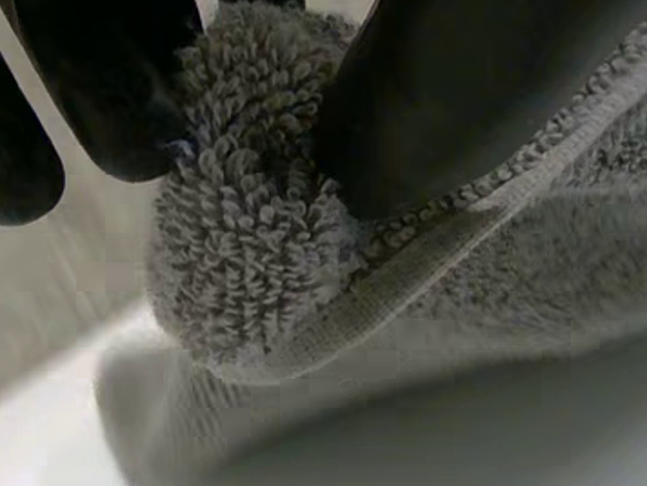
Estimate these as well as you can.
<question>0.3 meters — is the spot at <142, 206> closer than that to the camera?</question>
<answer>Nope.</answer>
<question>camera distance: the spot at <57, 297> less than the spot at <46, 475>?</question>
<answer>Nope.</answer>
<question>Give me the depth of the spot at <142, 324>. A rough figure will do.</question>
<answer>0.59 meters.</answer>
<question>Please tell me the depth of the spot at <100, 202> as seen from the camera. A rough figure will do.</question>
<answer>0.61 meters.</answer>
